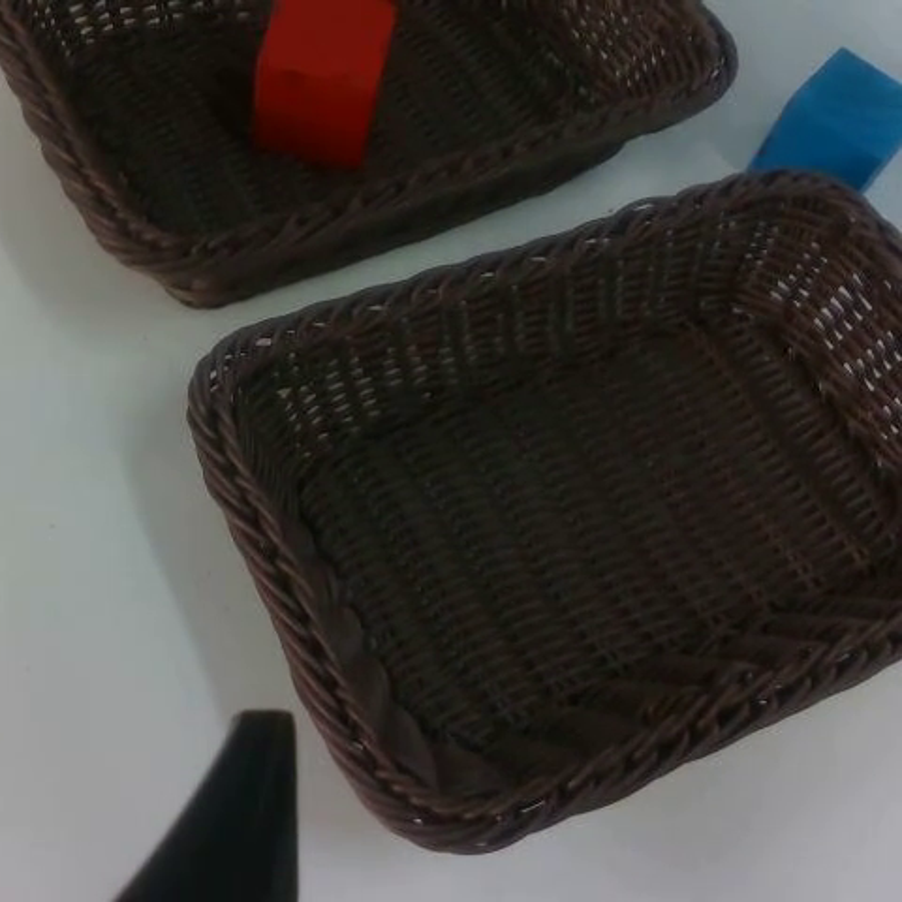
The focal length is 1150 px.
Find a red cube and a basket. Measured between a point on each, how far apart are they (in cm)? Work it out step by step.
Red cube: at (324, 55), depth ≈ 47.0 cm
Basket: at (557, 497), depth ≈ 44.9 cm
Difference in the image plane ≈ 20.0 cm
Depth difference = 47.0 - 44.9 = 2.1 cm
Straight-line distance = √(difference in the image plane² + depth difference²) = √(20.0² + 2.1²) = 20.1 cm
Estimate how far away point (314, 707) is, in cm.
35.1
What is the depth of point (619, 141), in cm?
48.1
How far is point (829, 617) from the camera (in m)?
0.410
